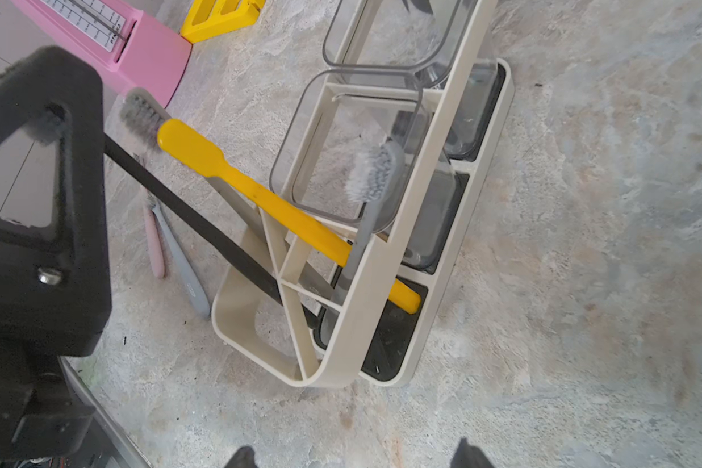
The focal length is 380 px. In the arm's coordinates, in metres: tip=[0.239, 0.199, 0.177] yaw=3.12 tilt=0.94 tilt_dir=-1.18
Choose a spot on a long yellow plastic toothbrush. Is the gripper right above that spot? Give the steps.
Long yellow plastic toothbrush: pixel (193, 150)
Spot straight below the gripper: (488, 430)
Gap right in the picture ≈ -0.065 m
Gap up in the picture ≈ 0.097 m
Picture right, in the arm's axes = (cos(yaw), sin(yaw)) = (cos(3.12), sin(3.12)) = (-1.000, 0.022)
Picture up, in the arm's axes = (-sin(yaw), cos(yaw)) = (-0.022, -1.000)
Move = gap right × picture right + gap up × picture up = -0.065 × (-1.000, 0.022) + 0.097 × (-0.022, -1.000) = (0.063, -0.098) m
Target = tip + move = (0.239, 0.199) + (0.063, -0.098) = (0.302, 0.101) m
Length of the move = √(0.063² + (-0.098)²) = 0.117 m
Lined up (within 0.02 m)? 0.117 ≥ 0.02, so no
